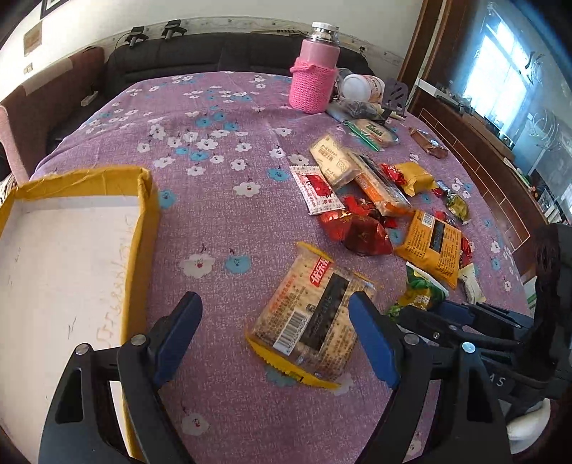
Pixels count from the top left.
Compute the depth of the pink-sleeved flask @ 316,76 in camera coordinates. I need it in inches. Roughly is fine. around 12 in
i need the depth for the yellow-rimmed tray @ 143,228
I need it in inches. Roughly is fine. around 5 in
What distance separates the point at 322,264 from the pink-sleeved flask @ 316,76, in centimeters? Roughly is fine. around 33 cm
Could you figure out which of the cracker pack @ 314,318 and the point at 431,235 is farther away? the point at 431,235
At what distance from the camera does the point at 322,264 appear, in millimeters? around 164 mm
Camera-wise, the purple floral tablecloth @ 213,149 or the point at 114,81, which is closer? the purple floral tablecloth @ 213,149
